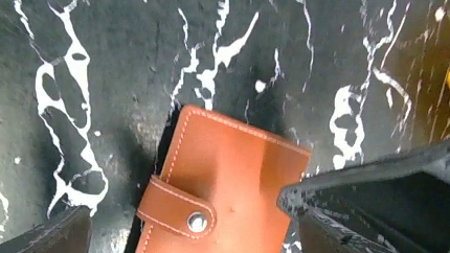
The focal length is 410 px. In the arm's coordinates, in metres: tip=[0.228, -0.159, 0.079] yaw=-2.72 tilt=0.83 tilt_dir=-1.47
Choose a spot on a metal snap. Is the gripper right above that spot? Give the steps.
Metal snap: pixel (197, 221)
Where the gripper would land: (158, 195)
Gap right in the image ≈ 0.017 m
Gap up in the image ≈ -0.012 m
Image right, in the arm's axes = (cos(yaw), sin(yaw)) = (cos(-2.72), sin(-2.72)) = (-0.912, -0.409)
Image up, in the arm's axes = (-sin(yaw), cos(yaw)) = (0.409, -0.912)
Move = gap right × image right + gap up × image up = 0.017 × (-0.912, -0.409) + (-0.012) × (0.409, -0.912) = (-0.020, 0.004) m
Goal = tip + move = (0.228, -0.159) + (-0.020, 0.004) = (0.208, -0.155) m
Length of the move = √((-0.020)² + 0.004²) = 0.02040 m
Lined up (within 0.02 m)? 0.02040 ≥ 0.02, so no
